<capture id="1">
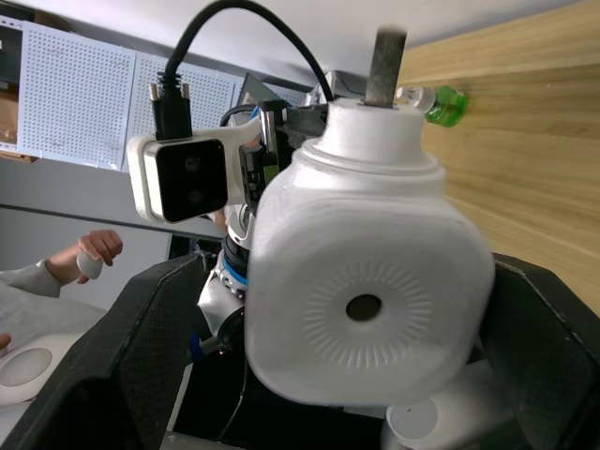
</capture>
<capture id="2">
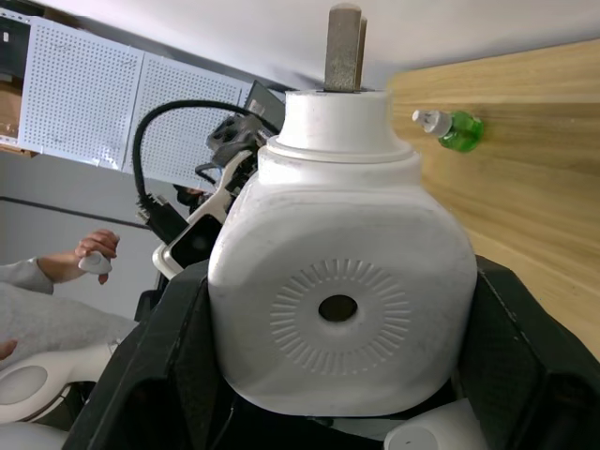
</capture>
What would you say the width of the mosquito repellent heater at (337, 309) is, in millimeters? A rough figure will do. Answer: 53mm
